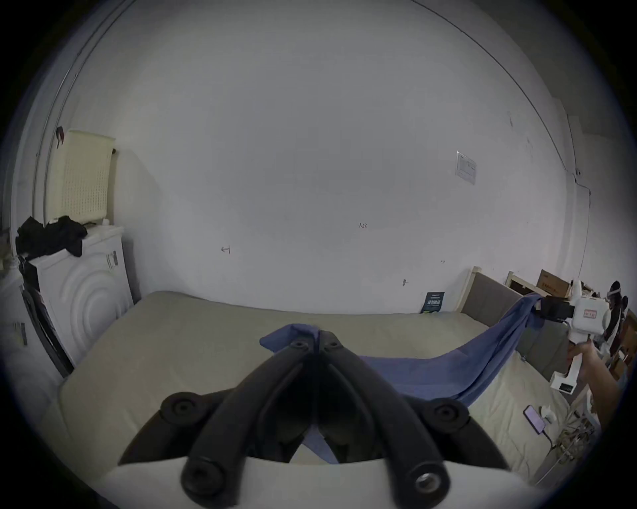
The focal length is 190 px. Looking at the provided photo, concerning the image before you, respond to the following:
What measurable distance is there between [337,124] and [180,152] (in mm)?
758

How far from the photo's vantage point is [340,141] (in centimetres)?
75.8

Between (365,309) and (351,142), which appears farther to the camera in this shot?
(365,309)

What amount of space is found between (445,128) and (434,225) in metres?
0.617

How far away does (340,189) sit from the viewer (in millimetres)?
822

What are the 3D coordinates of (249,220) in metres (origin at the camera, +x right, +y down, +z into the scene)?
(-0.311, -0.157, 0.804)

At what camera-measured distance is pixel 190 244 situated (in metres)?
0.787

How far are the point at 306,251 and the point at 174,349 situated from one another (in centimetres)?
69.5

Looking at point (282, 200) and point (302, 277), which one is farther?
point (302, 277)

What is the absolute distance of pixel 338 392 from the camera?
0.229 feet

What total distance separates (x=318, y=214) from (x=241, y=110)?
0.627 metres

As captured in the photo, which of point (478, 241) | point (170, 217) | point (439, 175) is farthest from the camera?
point (478, 241)

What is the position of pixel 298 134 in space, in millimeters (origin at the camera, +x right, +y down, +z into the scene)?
(-91, -541, 723)

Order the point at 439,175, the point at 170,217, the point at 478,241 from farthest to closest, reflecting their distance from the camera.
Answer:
the point at 478,241
the point at 439,175
the point at 170,217

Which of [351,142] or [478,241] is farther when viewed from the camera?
[478,241]

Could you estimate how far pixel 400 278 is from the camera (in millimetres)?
1003

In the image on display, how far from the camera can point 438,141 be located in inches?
31.75

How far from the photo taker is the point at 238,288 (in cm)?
87.8

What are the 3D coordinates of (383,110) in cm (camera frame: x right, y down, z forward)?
(32.7, -73.2, 72.9)

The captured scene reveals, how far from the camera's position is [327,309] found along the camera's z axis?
3.213ft

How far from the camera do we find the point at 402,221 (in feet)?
2.983

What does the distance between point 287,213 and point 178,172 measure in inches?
23.12

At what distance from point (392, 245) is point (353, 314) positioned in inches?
16.74
